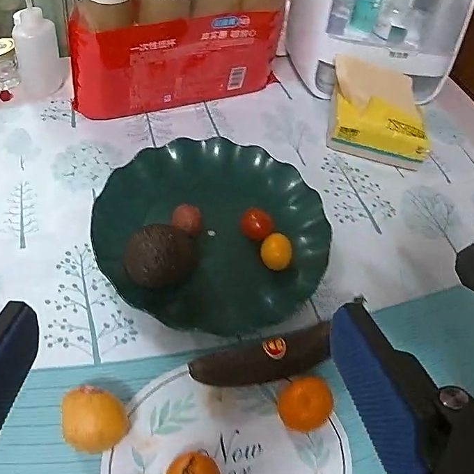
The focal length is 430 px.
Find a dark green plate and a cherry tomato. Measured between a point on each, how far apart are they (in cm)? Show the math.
Dark green plate: at (292, 176), depth ≈ 46.6 cm
Cherry tomato: at (257, 221), depth ≈ 41.0 cm
Difference across the image ≈ 6.9 cm
Depth difference = 46.6 − 41.0 = 5.6 cm
Straight-line distance = √(difference across the image² + depth difference²) = √(6.9² + 5.6²) = 8.9 cm
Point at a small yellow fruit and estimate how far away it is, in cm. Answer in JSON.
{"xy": [275, 249], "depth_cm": 39.3}
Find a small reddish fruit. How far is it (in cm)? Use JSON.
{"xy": [185, 217], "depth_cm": 41.0}
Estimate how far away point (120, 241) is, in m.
0.41
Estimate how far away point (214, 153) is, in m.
0.49
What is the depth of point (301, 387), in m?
0.30
